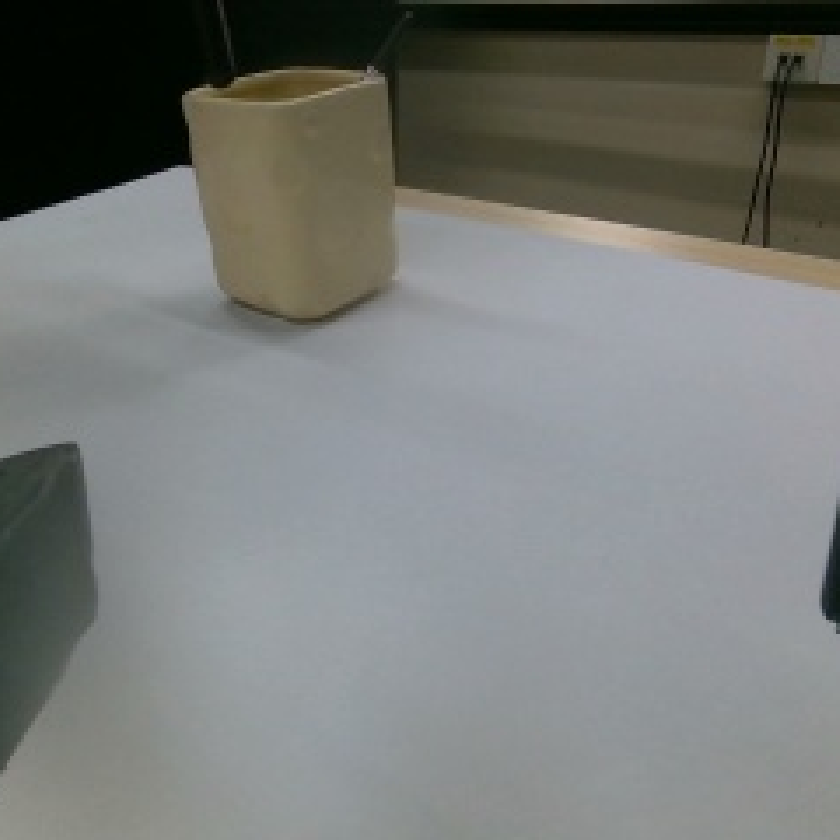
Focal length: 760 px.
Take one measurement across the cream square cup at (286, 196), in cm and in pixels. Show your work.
True span ≈ 9.7 cm
Edges: (205, 211), (395, 177)
Span in pixels = sqrt((395 - 205)^2 + (211 - 177)^2) = 193 px
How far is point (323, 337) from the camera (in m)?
0.375
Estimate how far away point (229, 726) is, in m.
0.191
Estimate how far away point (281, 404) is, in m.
0.323
